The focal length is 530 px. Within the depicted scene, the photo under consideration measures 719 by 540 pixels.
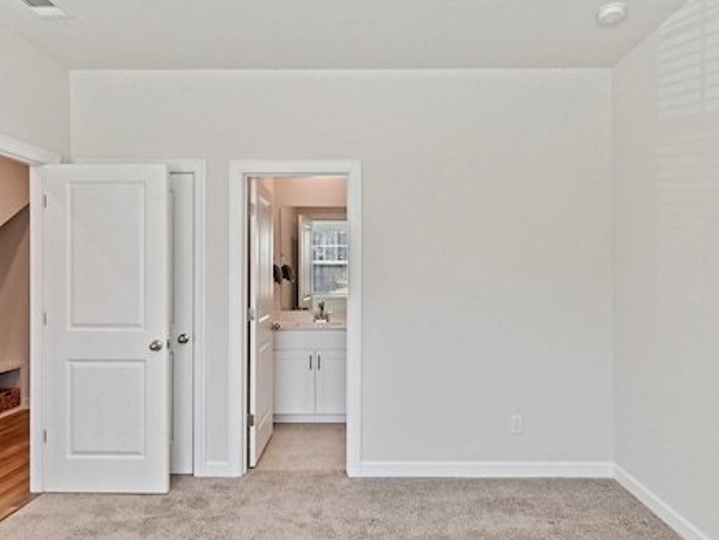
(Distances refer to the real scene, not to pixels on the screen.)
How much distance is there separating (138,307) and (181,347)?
43 cm

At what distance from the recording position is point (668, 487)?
2805 mm

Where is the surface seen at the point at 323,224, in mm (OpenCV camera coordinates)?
(-363, -465, 5443)

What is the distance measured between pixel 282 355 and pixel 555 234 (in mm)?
2554

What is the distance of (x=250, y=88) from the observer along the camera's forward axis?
139 inches

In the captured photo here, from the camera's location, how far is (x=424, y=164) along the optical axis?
11.5 feet

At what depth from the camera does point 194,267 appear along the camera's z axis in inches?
139

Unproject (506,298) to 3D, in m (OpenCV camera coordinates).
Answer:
(0.97, 0.19, 3.49)

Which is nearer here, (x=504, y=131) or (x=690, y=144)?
(x=690, y=144)

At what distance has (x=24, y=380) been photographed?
5.19 metres

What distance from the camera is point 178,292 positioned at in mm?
3558

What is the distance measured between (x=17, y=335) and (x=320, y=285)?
2950 mm

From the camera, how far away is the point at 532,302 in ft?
11.4

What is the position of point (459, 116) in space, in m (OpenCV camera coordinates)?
(0.66, -1.01, 3.51)

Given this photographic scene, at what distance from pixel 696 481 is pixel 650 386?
1.87 ft

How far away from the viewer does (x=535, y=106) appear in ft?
11.5

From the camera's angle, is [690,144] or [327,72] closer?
[690,144]

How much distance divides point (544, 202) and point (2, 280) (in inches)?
196

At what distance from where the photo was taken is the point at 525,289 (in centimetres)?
349

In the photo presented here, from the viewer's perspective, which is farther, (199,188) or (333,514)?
(199,188)

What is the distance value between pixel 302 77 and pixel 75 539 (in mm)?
2961
